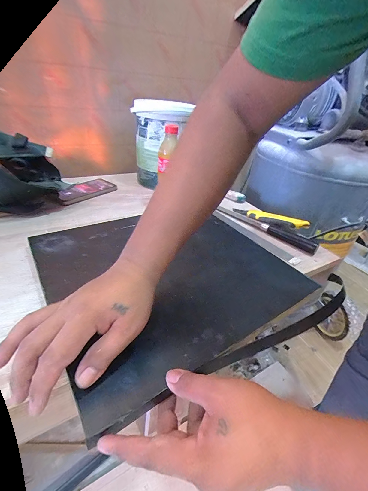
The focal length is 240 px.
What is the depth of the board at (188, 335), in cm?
40.1
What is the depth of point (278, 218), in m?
0.59
